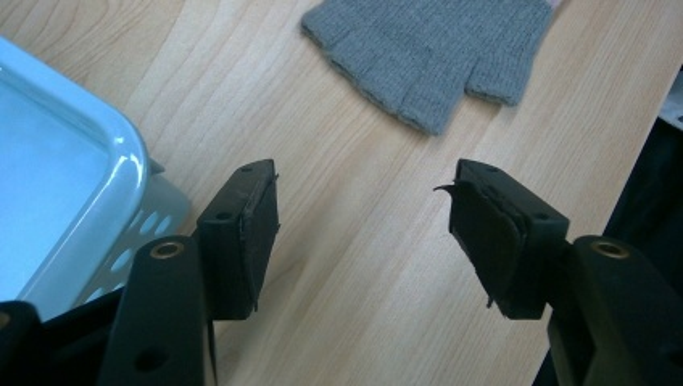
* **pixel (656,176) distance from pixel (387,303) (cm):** 17.6
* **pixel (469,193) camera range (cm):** 9.8
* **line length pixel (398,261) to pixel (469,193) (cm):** 7.9
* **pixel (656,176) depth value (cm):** 20.1
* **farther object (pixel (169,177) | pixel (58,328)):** pixel (169,177)
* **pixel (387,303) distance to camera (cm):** 16.5
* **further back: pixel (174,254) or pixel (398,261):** pixel (398,261)
